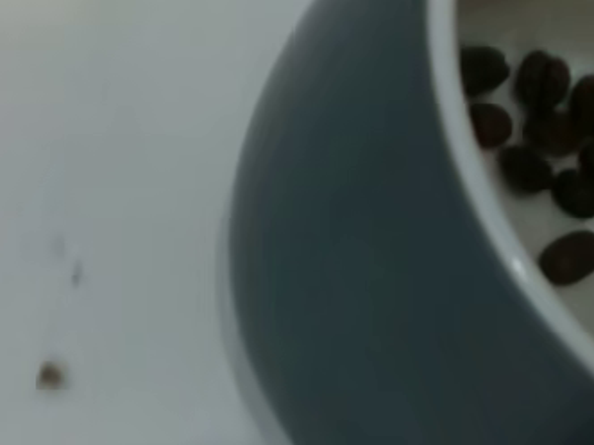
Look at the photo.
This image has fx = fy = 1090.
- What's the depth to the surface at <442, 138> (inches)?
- 3.8 inches.
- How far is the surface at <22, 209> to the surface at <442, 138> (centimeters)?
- 9.6 centimeters.
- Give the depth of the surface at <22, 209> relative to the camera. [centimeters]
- 17.4 centimeters.
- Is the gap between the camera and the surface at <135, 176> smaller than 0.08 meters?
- No.
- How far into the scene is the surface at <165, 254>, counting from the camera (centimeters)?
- 17.6 centimeters.
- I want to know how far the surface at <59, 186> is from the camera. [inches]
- 6.9 inches.
